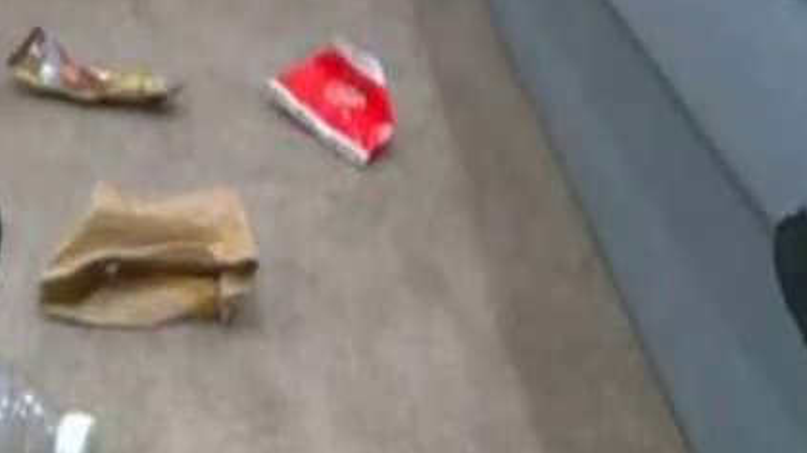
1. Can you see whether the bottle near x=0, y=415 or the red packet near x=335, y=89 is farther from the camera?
the red packet
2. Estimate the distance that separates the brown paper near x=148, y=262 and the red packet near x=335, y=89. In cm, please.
Just about 38.0 cm.
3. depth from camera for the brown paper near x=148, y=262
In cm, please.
The depth is 78.2 cm.
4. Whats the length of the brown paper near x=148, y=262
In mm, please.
About 169 mm, I think.
